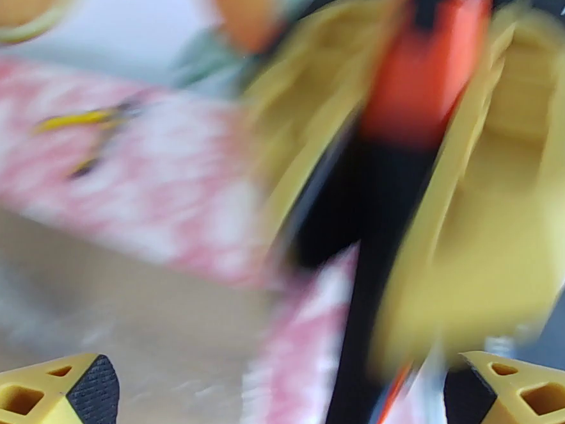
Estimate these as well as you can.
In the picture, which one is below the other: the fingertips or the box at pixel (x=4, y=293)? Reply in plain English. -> In the picture, the fingertips are below the box at pixel (x=4, y=293).
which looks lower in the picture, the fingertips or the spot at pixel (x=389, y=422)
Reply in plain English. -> The spot at pixel (x=389, y=422) is lower in the picture.
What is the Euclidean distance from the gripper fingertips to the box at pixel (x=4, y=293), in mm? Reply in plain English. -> The straight-line distance between the gripper tips and the box at pixel (x=4, y=293) is 186 mm.
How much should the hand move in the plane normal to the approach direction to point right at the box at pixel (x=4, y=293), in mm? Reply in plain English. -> Aligning the claw with the box at pixel (x=4, y=293) in the end effector's frame takes 147 mm to the left and 70 mm down.
